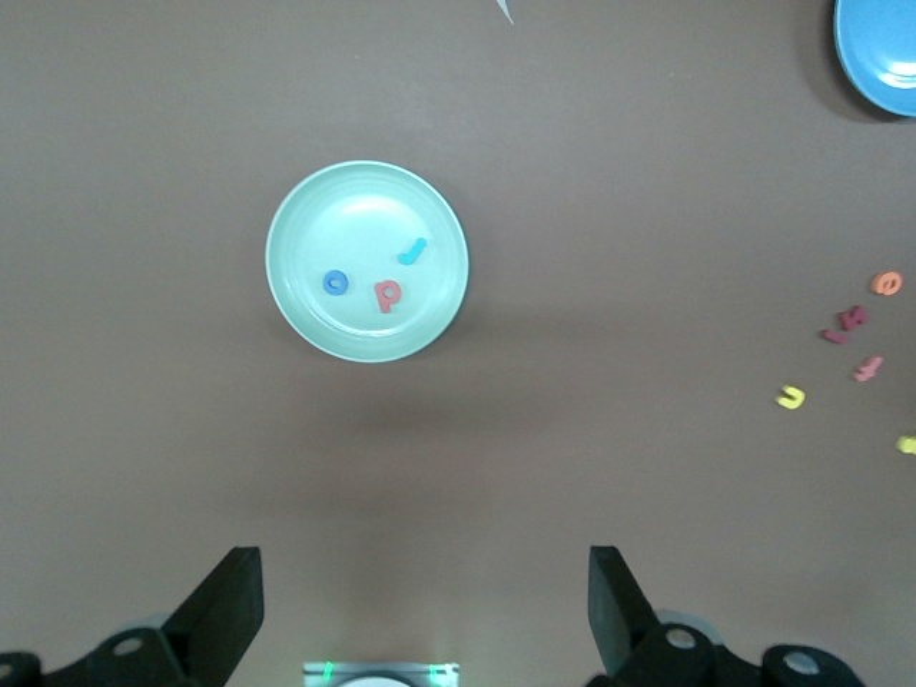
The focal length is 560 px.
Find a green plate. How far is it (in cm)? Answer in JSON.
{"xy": [367, 249], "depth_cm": 56.0}
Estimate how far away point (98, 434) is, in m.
0.60
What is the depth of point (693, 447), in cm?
63.6
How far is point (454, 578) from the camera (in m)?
0.67
